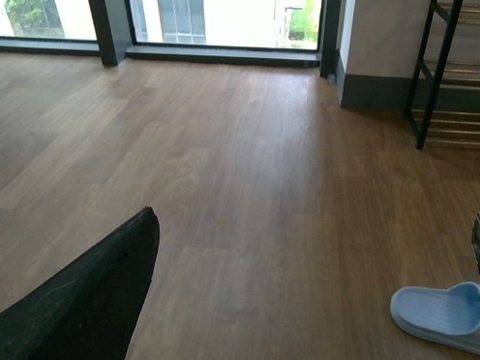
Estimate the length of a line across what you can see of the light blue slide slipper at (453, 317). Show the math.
Actual size ≈ 10.4 cm
Opposite edges: (446, 344), (464, 283)
Size in pixels = √((464 − 446)² + (344 − 283)²) = 64 px
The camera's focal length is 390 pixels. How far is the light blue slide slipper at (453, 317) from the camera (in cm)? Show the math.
Depth = focal length × actual size / size in pixels = 390 × 10.4 / 64 = 63.4 cm
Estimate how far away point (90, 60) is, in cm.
160.6
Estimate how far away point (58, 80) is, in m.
1.421
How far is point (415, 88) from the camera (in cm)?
119.3
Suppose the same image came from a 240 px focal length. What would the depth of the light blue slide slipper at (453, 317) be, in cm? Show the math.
Depth = focal length × actual size / size in pixels = 240 × 10.4 / 64 = 39.0 cm
